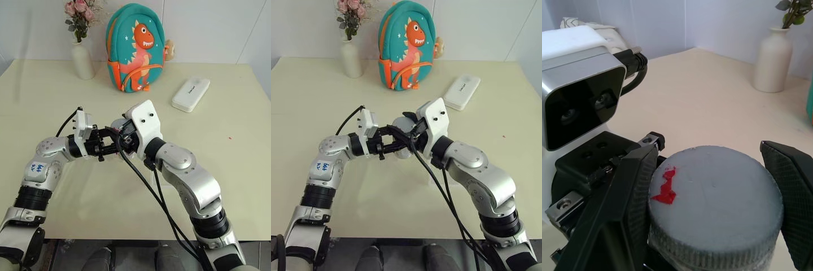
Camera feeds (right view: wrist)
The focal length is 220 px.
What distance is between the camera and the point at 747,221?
70 mm

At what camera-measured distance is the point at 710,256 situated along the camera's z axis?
6.2cm

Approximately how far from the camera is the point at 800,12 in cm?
43.7

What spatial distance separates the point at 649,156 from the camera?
89mm

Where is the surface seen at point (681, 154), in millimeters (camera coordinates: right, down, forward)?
(2, 8, 95)

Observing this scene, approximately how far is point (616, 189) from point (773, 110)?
1.472ft

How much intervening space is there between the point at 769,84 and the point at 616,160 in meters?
0.483

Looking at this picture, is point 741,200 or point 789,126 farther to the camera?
point 789,126

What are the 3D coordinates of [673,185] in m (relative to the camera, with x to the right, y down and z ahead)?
(-0.001, 0.018, 0.082)

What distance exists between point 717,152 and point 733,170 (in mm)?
11

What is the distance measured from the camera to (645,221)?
75mm

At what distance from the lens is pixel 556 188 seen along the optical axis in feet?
0.425

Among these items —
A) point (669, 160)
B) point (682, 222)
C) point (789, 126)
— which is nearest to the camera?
point (682, 222)

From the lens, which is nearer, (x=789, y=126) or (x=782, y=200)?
(x=782, y=200)

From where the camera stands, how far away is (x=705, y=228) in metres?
0.068

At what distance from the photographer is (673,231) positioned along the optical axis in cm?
6.9

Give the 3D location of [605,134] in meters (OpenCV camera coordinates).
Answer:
(-0.044, -0.001, 0.141)

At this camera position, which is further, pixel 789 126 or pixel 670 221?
pixel 789 126

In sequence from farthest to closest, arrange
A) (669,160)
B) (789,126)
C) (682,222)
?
1. (789,126)
2. (669,160)
3. (682,222)

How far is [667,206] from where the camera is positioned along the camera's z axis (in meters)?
0.076

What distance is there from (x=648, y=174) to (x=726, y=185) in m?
0.029

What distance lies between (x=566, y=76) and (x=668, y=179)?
0.057 metres
